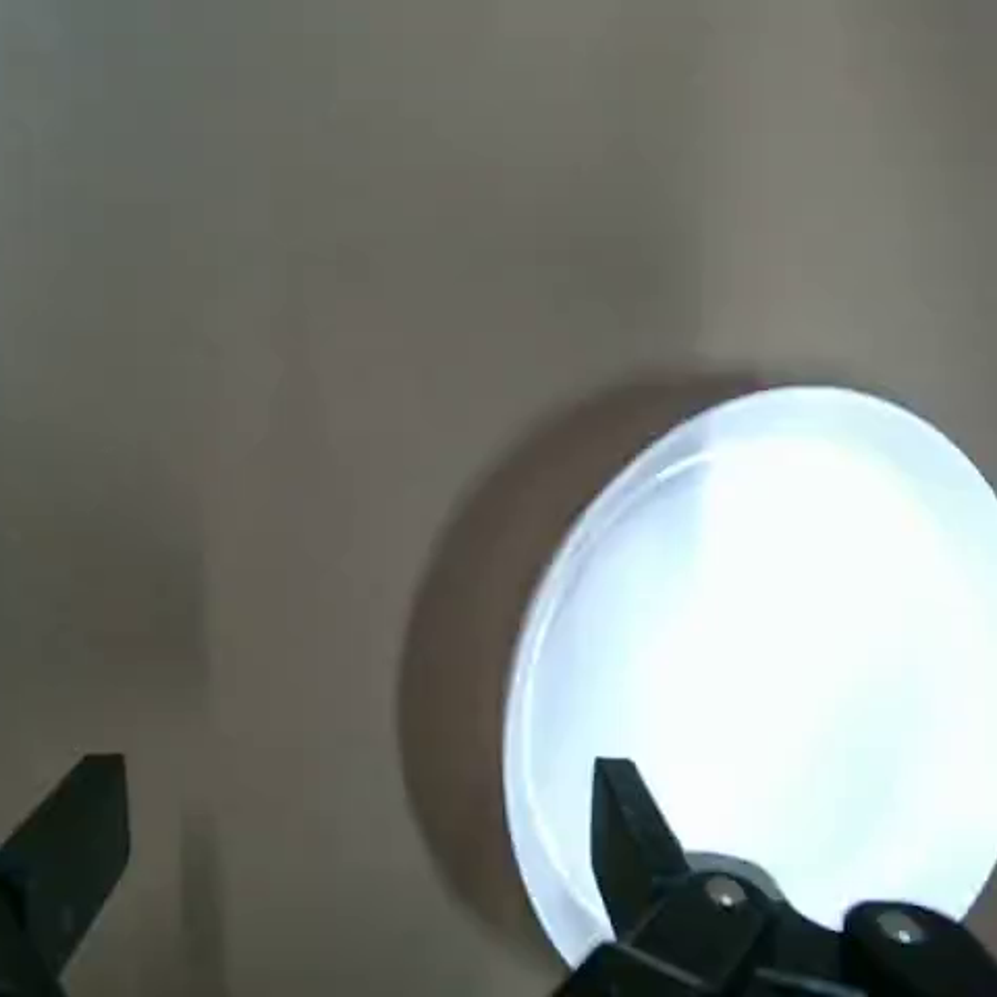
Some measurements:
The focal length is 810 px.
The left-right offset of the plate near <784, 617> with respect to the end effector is 11.9 cm right.
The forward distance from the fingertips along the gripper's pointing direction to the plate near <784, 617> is 8.5 cm.
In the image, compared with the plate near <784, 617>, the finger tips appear lower.
